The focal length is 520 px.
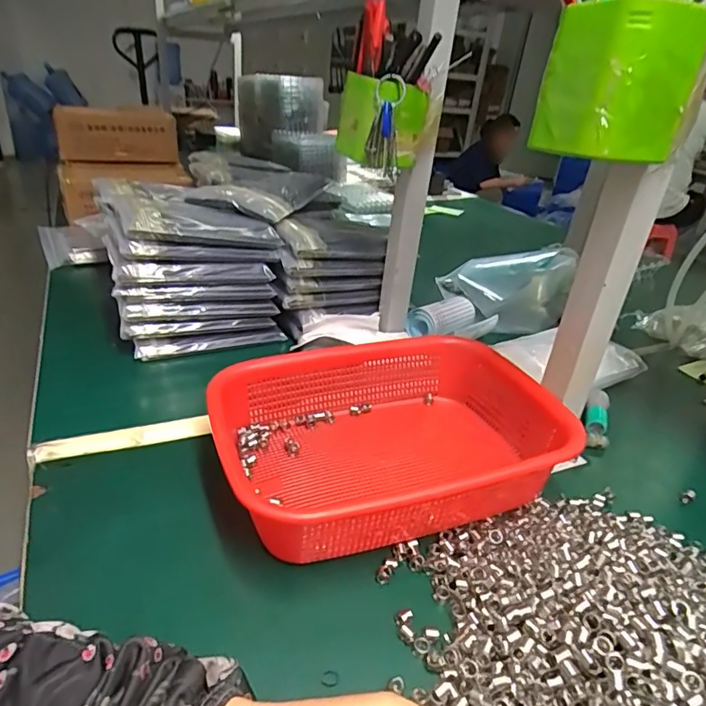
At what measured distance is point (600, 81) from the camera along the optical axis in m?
0.318

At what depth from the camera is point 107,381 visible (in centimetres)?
64.1

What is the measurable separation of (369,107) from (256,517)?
0.431 meters

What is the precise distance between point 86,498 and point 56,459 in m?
0.067

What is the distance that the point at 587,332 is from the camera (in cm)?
43.5

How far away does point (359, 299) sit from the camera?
0.732m

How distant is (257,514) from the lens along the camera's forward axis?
332 mm

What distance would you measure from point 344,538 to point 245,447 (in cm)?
15.0

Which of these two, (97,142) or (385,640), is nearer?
(385,640)

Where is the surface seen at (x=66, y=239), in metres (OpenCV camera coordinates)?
(-0.564, -0.223, 1.015)

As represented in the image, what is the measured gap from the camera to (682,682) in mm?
282

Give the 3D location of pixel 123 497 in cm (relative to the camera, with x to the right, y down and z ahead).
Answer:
(-19.2, 12.0, 42.1)

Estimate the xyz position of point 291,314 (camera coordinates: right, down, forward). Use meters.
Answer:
(-0.084, -0.051, 0.698)

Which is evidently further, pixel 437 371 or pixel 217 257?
pixel 217 257

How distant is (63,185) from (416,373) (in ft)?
3.100

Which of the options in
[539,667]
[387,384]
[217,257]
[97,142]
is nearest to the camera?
[539,667]

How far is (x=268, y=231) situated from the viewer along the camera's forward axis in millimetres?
675

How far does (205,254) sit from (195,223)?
3.9 centimetres

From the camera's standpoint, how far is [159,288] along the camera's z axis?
61.7cm

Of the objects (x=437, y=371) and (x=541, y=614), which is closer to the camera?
(x=541, y=614)

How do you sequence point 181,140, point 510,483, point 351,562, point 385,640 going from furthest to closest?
point 181,140, point 510,483, point 351,562, point 385,640

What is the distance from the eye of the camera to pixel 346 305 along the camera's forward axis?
0.728 metres

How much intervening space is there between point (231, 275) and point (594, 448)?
0.459 m
